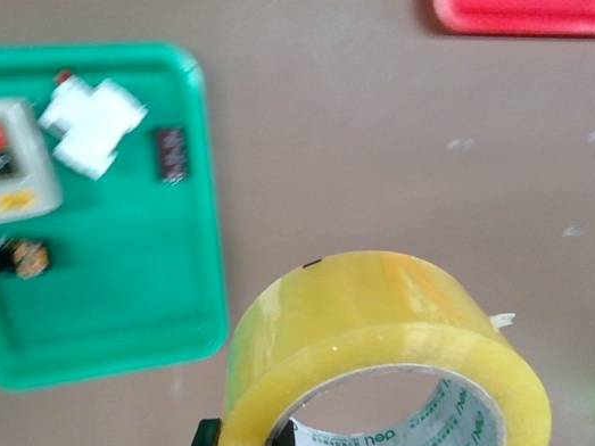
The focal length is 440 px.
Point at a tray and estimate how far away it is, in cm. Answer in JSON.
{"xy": [130, 298], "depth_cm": 50.0}
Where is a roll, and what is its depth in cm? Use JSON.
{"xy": [353, 313], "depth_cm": 13.0}
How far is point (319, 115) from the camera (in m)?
0.472
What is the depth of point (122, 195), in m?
0.455
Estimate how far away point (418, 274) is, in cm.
14.7
